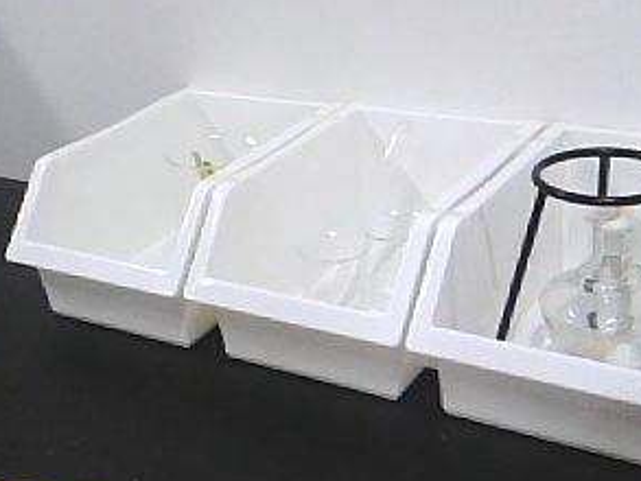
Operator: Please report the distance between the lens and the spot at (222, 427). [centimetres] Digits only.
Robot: 65.1
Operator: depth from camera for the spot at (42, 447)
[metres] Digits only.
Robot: 0.646
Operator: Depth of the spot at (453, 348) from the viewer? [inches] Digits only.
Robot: 23.8
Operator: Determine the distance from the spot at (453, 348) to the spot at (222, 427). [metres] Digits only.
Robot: 0.152
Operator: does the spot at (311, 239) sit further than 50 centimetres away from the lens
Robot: yes
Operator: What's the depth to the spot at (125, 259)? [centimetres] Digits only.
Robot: 85.7
